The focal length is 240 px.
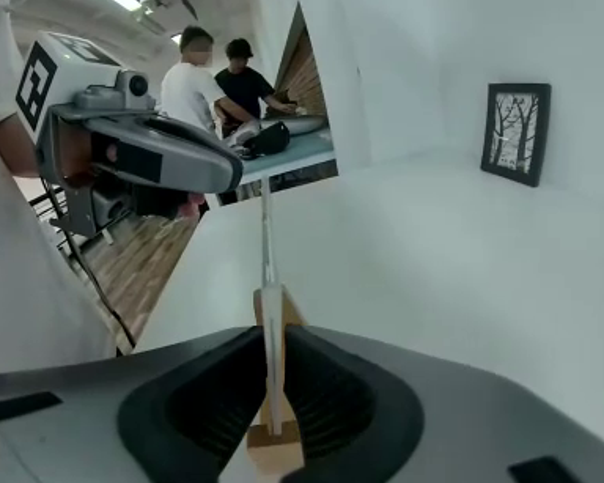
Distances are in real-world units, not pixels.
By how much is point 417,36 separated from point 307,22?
1.501 feet

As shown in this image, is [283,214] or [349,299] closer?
[349,299]

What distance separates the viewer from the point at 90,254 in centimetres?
261.1

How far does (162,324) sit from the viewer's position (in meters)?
0.244

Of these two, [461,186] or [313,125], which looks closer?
[461,186]

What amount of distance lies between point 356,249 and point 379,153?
0.331 metres

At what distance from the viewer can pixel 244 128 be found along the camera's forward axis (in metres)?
1.312

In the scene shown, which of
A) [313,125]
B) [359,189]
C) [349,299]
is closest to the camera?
[349,299]

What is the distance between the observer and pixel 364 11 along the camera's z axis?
1.172 feet

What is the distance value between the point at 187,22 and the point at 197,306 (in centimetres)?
478.1

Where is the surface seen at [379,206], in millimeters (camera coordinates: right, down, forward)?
(121, -52, 360)

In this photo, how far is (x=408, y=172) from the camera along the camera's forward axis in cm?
44.2

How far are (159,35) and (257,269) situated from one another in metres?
4.745

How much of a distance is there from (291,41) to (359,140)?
1430 millimetres

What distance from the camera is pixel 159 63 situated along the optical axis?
12.130 feet

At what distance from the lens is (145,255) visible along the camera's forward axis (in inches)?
87.72

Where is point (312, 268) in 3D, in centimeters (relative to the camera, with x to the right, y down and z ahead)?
(1.2, 3.1, 27.9)

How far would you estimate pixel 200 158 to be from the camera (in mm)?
132

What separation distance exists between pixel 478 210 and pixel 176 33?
503.9 cm

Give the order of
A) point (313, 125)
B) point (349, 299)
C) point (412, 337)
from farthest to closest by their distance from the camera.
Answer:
point (313, 125)
point (349, 299)
point (412, 337)

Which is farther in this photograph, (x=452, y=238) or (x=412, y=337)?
(x=452, y=238)

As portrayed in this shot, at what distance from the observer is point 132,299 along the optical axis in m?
1.635

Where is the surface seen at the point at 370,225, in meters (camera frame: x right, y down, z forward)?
(0.095, -0.021, 0.325)
